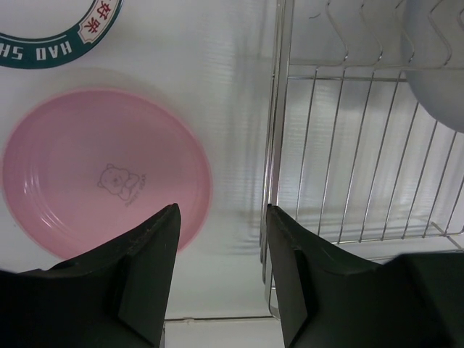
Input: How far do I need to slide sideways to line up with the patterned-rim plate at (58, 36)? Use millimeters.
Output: Probably 145 mm to the left.
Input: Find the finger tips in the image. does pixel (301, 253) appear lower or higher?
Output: In the image, pixel (301, 253) appears lower than the finger tips.
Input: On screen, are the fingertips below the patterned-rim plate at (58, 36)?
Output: Yes.
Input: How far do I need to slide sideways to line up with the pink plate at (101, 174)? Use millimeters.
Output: Probably 130 mm to the left.
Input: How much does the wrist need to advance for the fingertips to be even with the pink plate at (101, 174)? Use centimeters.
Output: 10.8 cm.
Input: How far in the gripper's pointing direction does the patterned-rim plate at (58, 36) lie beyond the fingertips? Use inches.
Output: Around 6.6 in to go.
